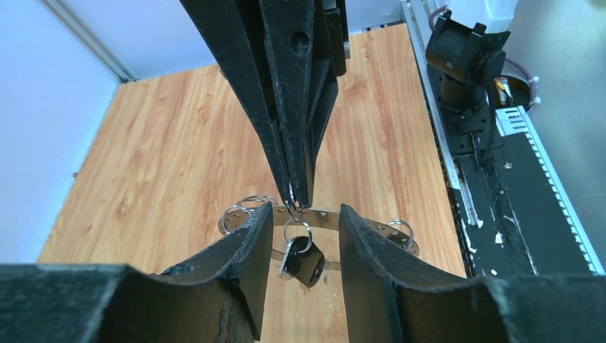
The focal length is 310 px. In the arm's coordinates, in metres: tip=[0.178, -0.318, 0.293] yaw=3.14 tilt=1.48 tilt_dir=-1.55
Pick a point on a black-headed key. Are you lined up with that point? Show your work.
Black-headed key: pixel (301, 266)
Going straight down, the gripper lands at: (371, 310)
Offset right in the picture ≈ -0.011 m
Offset up in the picture ≈ -0.018 m (as if seen from straight overhead; perspective puts the point's pixel above the landing spot)
Picture right, in the arm's axes = (cos(yaw), sin(yaw)) = (cos(3.14), sin(3.14)) = (-1.000, 0.002)
Picture up, in the arm's axes = (-sin(yaw), cos(yaw)) = (-0.002, -1.000)
Move = offset right × picture right + offset up × picture up = -0.011 × (-1.000, 0.002) + (-0.018) × (-0.002, -1.000) = (0.011, 0.018) m
Goal = tip + move = (0.178, -0.318) + (0.011, 0.018) = (0.189, -0.300) m
Distance to move = √(0.011² + 0.018²) = 0.021 m
Lined up (within 0.02 m)? 0.021 ≥ 0.02, so no
